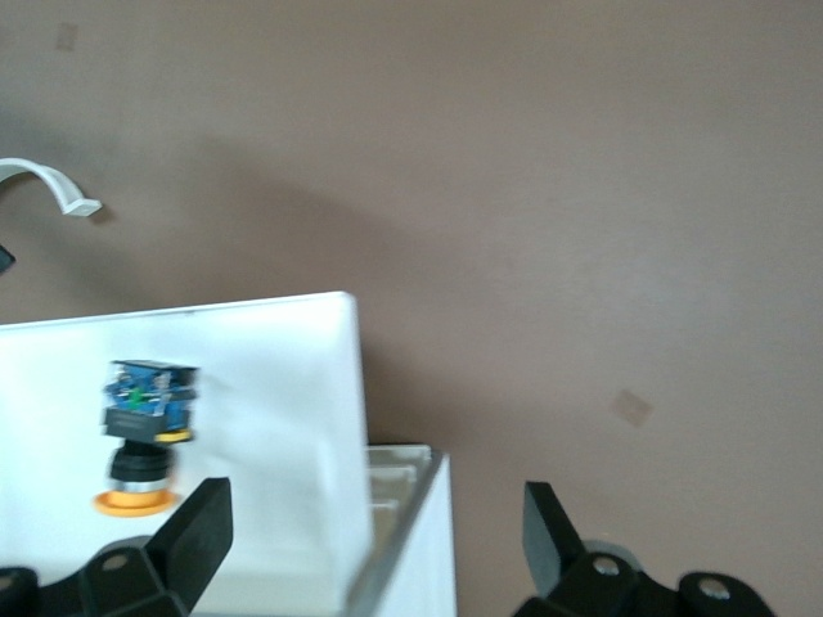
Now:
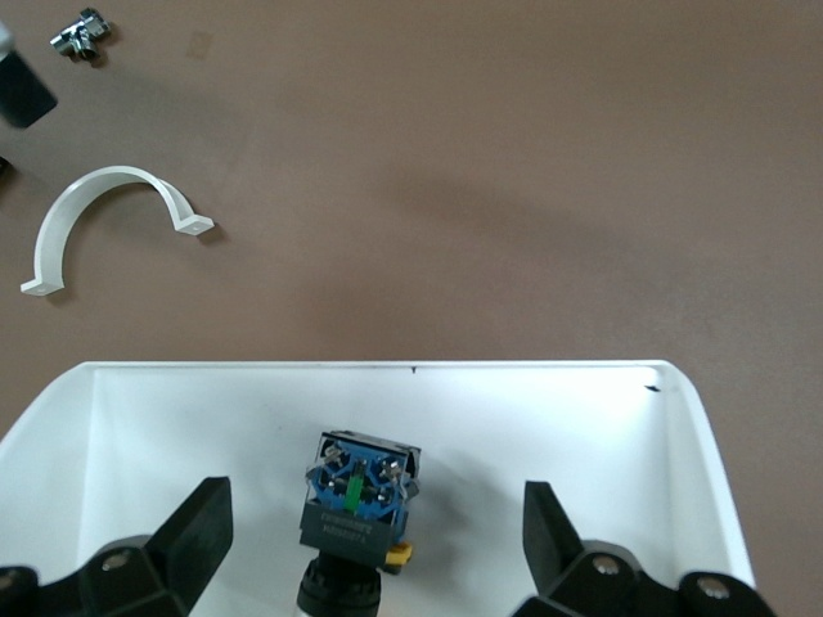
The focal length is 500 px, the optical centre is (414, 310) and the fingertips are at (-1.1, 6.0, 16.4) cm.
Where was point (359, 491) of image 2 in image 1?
[139, 397]
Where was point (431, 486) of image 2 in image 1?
[210, 392]
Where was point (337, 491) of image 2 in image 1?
[125, 398]
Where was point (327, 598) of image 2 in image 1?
[129, 467]
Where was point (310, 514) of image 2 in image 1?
[109, 415]
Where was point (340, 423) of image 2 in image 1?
[141, 353]
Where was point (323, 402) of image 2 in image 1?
[132, 340]
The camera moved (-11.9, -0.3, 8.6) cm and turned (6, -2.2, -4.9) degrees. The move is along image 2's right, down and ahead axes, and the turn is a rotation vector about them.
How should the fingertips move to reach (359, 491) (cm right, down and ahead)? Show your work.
Same point in image 1: (139, 397)
Lens distortion: small
Corrected for the turn = (139, 397) rotated by (-6, 2.2, 4.9) degrees = (149, 426)
Parallax in x = 149 - 359 = -210 px
Pixels from centre = 149 - 414 = -265 px
Depth = (focal length * move right - pixels from centre * move ahead) / parallax = (500 * (-11.9) - (-265) * 8.6) / (-210) = (-5950 - (-2279)) / (-210) = -3671 / (-210) = 17.5 cm
Right of the camera = (x - centre x) * depth / focal length = (359 - 414) * 17.5 / 500 = -1.9 cm
Down from the camera = (y - centre y) * depth / focal length = (491 - 310) * 17.5 / 500 = 6.3 cm
From the fingertips = (right, down, depth) - fingertips = (-1.9, 6.3, 17.5) - (-1.1, 6.0, 16.4) = (-0.8, 0.3, 1.1) cm
Would the fingertips close on that exact spot? maybe
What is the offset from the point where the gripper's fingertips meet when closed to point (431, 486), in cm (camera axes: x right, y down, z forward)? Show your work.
Same point in image 1: (210, 392)
Lens distortion: small
Corrected for the turn = (210, 392) rotated by (-6, 2.2, 4.9) degrees = (220, 428)
Parallax in x = 220 - 431 = -211 px
Pixels from centre = 220 - 414 = -194 px
Depth = (focal length * move right - pixels from centre * move ahead) / parallax = (500 * (-11.9) - (-194) * 8.6) / (-211) = (-5950 - (-1668.4)) / (-211) = -4281.6 / (-211) = 20.3 cm
Right of the camera = (x - centre x) * depth / focal length = (431 - 414) * 20.3 / 500 = 0.7 cm
Down from the camera = (y - centre y) * depth / focal length = (486 - 310) * 20.3 / 500 = 7.1 cm
From the fingertips = (right, down, depth) - fingertips = (0.7, 7.1, 20.3) - (-1.1, 6.0, 16.4) = (1.8, 1.1, 3.9) cm
Would the fingertips close on that exact spot? no
